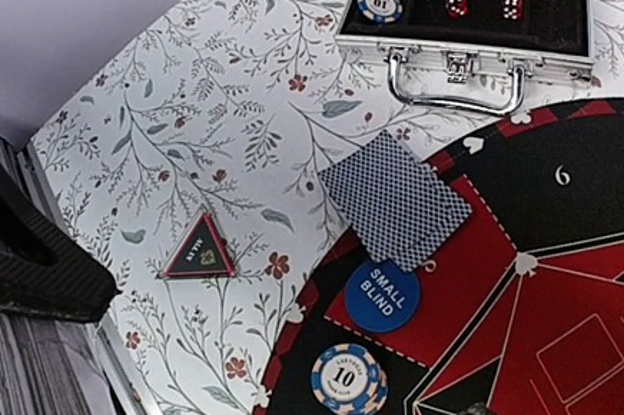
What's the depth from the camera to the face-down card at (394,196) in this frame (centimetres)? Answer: 32.2 centimetres.
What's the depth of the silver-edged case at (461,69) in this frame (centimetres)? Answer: 32.2 centimetres.
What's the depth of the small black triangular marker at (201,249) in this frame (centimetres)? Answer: 36.7 centimetres.
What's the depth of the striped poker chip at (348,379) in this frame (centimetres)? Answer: 26.2 centimetres.
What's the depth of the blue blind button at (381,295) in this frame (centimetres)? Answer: 29.3 centimetres.
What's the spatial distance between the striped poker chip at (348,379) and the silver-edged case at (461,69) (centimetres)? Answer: 22.7 centimetres.
